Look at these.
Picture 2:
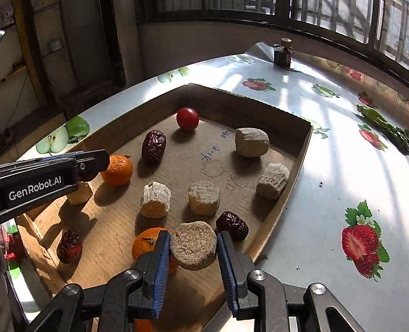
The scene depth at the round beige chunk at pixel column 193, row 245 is 10.8 centimeters.
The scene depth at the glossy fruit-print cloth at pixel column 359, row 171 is 22.3 centimeters.
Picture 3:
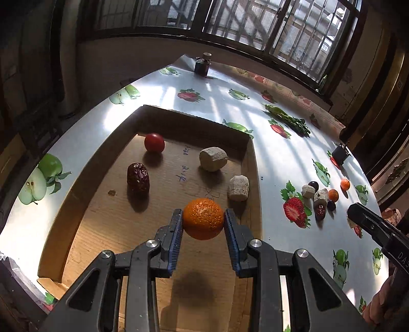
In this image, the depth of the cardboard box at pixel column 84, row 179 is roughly 14.6 centimeters.
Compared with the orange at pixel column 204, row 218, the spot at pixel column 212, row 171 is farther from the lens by 12.8 centimeters.
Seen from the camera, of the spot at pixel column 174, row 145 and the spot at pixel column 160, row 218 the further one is the spot at pixel column 174, row 145.
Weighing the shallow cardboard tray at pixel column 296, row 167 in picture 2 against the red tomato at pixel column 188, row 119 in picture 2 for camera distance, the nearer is the shallow cardboard tray.
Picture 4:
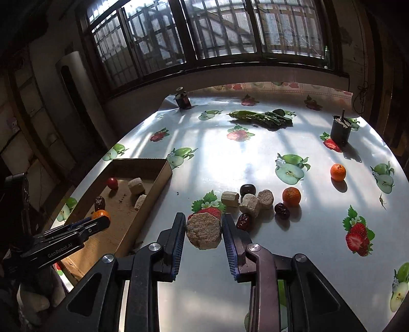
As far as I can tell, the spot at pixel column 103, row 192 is 36.2 centimeters from the camera.
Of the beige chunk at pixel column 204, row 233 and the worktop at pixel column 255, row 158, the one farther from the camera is the worktop.
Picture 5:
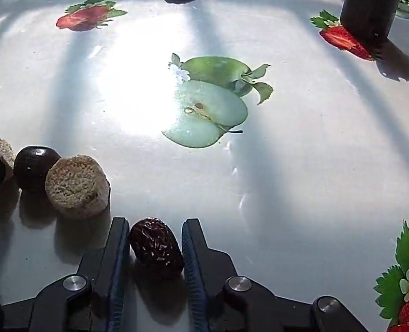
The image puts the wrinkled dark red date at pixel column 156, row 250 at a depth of 11.3 centimeters.
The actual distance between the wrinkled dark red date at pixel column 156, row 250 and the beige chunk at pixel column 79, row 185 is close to 4.5 centimeters.
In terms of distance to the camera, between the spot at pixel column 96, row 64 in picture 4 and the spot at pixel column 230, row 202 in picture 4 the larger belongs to the spot at pixel column 96, row 64 in picture 4.
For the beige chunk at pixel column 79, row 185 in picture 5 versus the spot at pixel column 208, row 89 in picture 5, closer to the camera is the beige chunk at pixel column 79, row 185 in picture 5.
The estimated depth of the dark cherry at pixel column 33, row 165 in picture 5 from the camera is 12.8 centimeters.
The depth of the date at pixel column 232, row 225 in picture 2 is 15.0 centimeters.
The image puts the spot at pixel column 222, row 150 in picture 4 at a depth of 36.7 centimeters.
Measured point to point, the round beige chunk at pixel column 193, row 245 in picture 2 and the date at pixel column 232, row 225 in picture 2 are 5.0 centimeters apart.
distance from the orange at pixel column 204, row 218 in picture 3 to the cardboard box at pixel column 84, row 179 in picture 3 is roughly 14.7 centimeters
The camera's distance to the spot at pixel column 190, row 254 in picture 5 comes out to 10.0 centimeters.
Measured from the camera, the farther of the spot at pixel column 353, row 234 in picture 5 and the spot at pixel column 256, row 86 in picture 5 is the spot at pixel column 256, row 86 in picture 5.
